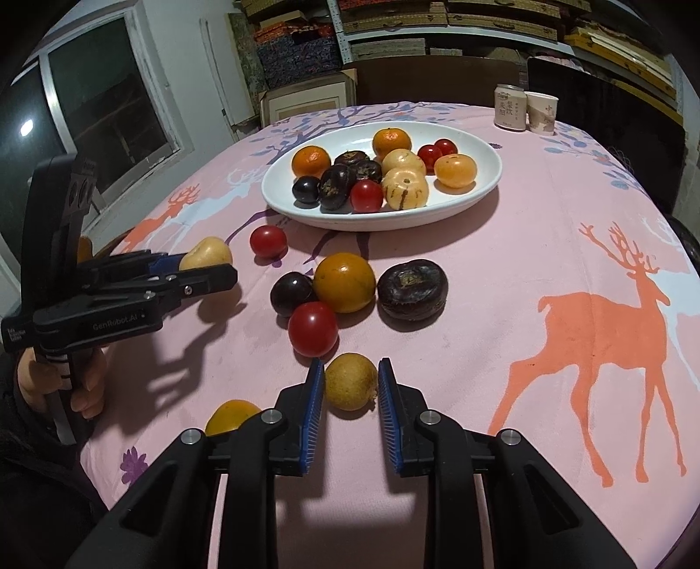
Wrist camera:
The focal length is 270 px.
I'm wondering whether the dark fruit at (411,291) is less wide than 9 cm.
yes
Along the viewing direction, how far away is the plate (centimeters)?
I'd say 28.2 cm.
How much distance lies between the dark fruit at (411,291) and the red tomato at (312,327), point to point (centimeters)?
Close to 5.9 cm.
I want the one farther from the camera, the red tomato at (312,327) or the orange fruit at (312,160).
I think the orange fruit.
